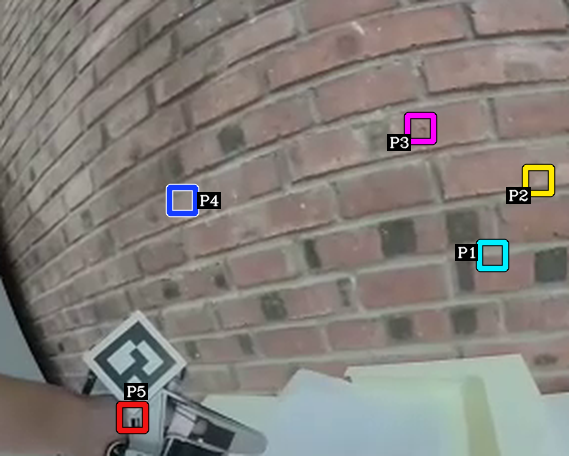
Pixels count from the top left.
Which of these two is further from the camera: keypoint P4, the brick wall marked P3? keypoint P4
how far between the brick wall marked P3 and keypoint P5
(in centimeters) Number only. 39.8
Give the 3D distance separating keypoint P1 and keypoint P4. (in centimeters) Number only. 43.1
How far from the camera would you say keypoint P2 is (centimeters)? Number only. 26.7
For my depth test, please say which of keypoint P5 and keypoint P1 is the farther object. keypoint P1
